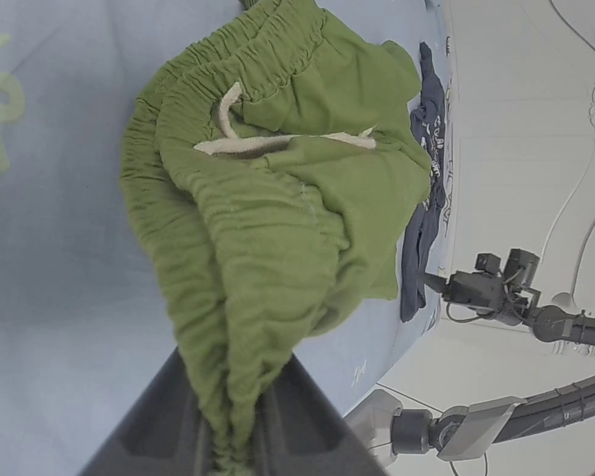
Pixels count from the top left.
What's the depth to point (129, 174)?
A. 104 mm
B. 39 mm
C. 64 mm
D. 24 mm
A
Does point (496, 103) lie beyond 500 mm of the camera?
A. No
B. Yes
B
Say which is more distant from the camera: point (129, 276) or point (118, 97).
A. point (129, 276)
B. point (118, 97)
A
